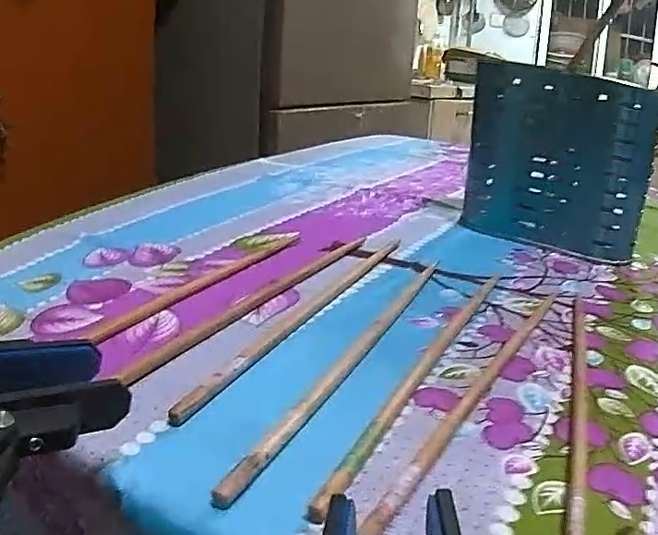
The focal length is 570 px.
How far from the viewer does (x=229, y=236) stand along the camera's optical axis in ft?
1.397

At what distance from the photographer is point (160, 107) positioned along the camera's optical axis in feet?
3.994

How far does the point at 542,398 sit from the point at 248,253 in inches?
8.97

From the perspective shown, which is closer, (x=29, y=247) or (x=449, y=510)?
(x=449, y=510)

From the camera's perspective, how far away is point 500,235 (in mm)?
441

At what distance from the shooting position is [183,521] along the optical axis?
16.5cm

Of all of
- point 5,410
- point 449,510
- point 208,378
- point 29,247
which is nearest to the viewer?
point 449,510

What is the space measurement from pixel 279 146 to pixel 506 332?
870mm

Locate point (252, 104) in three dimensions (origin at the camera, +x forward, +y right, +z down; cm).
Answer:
(109.5, -15.5, -32.7)

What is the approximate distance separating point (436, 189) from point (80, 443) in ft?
1.519

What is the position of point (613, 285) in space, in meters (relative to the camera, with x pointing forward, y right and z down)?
(0.363, 0.198, 0.006)

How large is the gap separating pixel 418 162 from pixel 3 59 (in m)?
0.688

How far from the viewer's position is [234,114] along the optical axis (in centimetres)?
112.3

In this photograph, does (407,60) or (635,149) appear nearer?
(635,149)

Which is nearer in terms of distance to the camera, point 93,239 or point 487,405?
point 487,405

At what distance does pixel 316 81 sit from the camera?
1.135m

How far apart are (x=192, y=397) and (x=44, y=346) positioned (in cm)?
6.7

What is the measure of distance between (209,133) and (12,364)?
1.057m

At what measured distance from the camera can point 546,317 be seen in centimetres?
30.7

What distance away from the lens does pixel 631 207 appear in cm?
38.5

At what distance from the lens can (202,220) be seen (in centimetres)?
46.5

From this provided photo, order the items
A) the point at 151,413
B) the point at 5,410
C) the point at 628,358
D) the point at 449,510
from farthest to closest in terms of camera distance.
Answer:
1. the point at 628,358
2. the point at 151,413
3. the point at 5,410
4. the point at 449,510

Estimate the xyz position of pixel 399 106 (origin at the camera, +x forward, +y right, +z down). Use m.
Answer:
(1.449, 0.174, -0.428)
